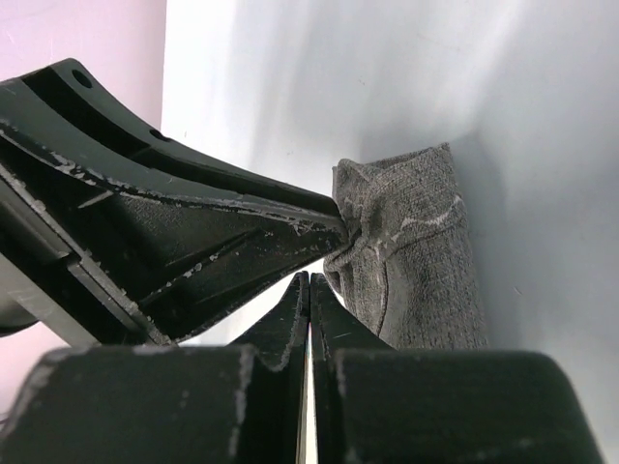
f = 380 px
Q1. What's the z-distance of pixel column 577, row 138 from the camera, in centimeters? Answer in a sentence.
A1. From where the picture was taken, pixel column 577, row 138 is about 12.2 cm away.

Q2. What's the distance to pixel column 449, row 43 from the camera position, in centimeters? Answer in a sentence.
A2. In this image, the depth of pixel column 449, row 43 is roughly 15.6 cm.

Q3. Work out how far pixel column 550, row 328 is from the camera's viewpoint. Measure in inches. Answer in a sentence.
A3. Pixel column 550, row 328 lies at roughly 5.2 in from the camera.

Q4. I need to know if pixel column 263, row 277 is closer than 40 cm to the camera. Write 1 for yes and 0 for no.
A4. 1

